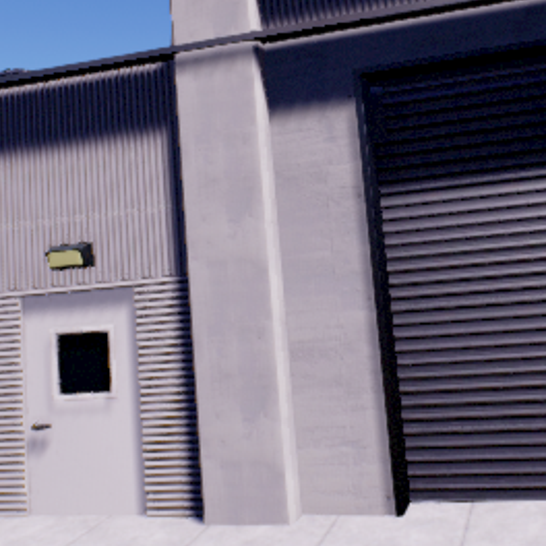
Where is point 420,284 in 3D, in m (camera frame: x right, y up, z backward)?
(1.56, -0.10, -6.87)

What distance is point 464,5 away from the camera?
236 inches

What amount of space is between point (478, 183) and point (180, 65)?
11.3ft

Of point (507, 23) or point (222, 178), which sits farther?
point (222, 178)

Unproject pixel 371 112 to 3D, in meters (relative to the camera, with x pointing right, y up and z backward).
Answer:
(1.06, 1.73, -6.88)

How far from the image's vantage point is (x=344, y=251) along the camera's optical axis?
6864 mm

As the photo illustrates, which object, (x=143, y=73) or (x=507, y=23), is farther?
(x=143, y=73)

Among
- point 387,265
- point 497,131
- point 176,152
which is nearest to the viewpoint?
point 497,131

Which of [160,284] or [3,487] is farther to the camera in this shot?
[3,487]

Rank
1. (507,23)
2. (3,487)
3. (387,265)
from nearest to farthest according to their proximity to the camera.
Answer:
(507,23)
(387,265)
(3,487)

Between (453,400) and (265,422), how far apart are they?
190 cm

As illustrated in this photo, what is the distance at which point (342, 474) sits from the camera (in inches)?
278

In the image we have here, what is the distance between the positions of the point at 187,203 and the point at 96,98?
182cm

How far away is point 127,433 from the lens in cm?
808

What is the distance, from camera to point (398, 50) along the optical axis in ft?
21.1

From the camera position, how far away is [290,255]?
7098 mm

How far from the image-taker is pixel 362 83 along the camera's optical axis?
666cm

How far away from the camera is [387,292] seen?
6927mm

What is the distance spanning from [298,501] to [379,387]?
55.3 inches

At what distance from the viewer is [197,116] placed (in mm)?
7165

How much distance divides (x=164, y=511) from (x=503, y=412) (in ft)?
12.3

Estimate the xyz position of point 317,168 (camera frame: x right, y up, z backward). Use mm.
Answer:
(482, 1117, -6900)

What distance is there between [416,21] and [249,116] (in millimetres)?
2017
